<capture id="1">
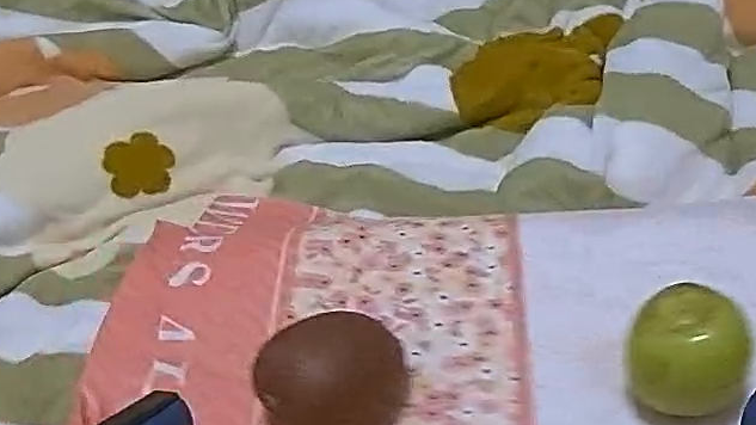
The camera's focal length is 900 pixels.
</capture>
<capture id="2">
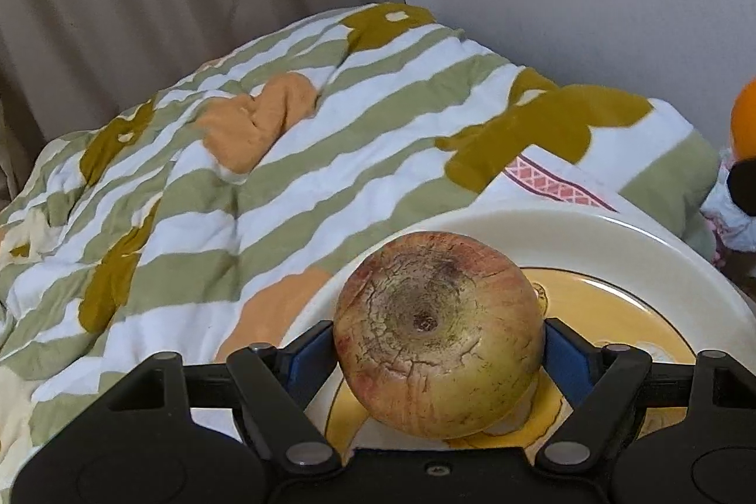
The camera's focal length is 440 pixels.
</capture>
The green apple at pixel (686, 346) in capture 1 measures 2.0 inches across.
